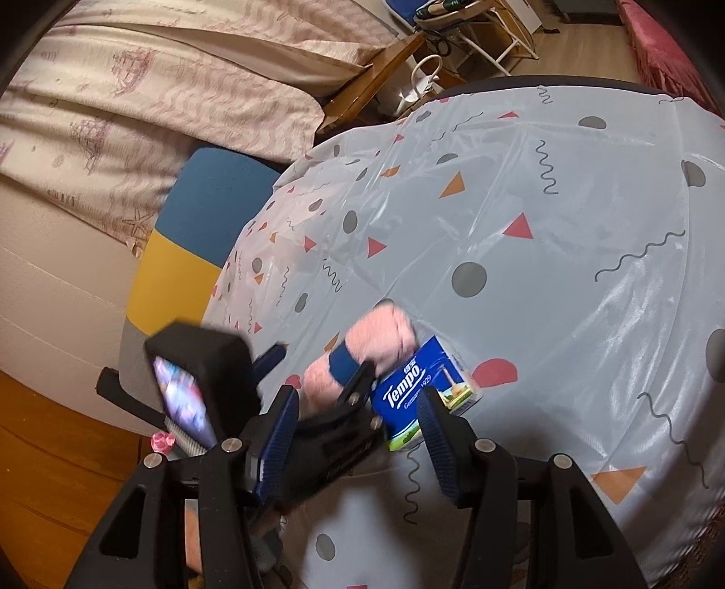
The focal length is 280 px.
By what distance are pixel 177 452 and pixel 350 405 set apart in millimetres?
134

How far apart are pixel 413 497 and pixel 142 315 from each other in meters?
1.069

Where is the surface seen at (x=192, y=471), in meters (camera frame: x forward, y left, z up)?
(0.066, 0.051, -0.048)

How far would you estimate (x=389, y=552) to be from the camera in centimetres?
15.7

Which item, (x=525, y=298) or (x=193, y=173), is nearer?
(x=525, y=298)

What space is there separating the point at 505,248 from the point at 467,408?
0.123m

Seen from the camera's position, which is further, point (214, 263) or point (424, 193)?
point (214, 263)

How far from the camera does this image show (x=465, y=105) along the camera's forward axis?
0.276m

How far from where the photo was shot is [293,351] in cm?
36.5

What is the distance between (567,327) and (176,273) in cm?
101.1

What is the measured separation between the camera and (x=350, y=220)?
13.29 inches

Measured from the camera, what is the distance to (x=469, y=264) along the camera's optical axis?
0.690 ft

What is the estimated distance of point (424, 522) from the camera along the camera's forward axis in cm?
15.2

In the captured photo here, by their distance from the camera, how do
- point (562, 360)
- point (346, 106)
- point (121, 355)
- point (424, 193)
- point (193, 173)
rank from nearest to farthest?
point (562, 360)
point (424, 193)
point (346, 106)
point (193, 173)
point (121, 355)

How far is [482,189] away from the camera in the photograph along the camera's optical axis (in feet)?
0.724

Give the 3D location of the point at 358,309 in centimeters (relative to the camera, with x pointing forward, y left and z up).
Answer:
(29.5, -0.3, 0.7)

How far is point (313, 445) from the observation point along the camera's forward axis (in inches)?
5.97

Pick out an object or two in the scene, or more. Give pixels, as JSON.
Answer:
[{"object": "bed", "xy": [113, 91]}]
